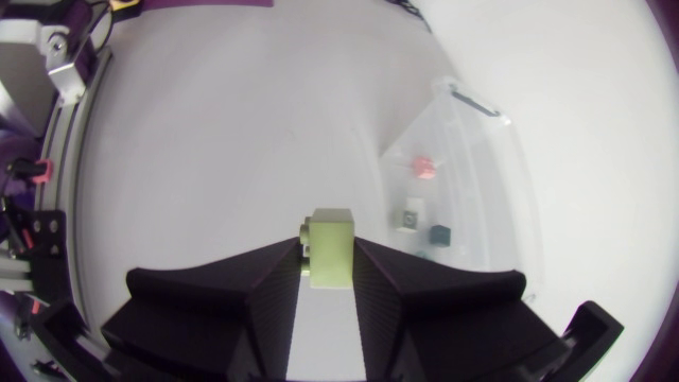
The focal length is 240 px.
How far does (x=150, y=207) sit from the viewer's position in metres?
0.232

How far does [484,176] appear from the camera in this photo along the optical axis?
1.686 ft

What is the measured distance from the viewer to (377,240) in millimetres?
337

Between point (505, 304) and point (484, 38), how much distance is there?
78.9cm

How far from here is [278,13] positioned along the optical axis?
0.430 metres

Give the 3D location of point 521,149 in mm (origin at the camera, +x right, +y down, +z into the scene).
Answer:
(291, -45, 280)

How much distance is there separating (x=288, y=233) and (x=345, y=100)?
0.247 m

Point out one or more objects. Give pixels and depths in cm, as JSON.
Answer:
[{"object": "pale green brick", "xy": [331, 239], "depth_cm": 10.3}, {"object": "red brick", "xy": [421, 168], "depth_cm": 42.0}, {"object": "dark blue brick", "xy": [440, 236], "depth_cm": 37.9}]

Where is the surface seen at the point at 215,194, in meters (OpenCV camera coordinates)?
(-0.139, 0.019, 0.272)

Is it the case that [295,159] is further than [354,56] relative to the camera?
No

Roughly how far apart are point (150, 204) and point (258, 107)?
20.3 centimetres

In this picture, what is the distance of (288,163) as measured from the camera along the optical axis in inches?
12.73

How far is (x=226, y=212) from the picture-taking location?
0.271 m

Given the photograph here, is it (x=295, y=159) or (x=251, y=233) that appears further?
(x=295, y=159)

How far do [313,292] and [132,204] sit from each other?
0.255m

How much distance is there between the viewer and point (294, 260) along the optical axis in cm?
9.1

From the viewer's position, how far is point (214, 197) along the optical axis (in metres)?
0.271

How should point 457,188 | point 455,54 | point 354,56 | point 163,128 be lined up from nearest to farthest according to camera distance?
point 457,188 → point 163,128 → point 354,56 → point 455,54
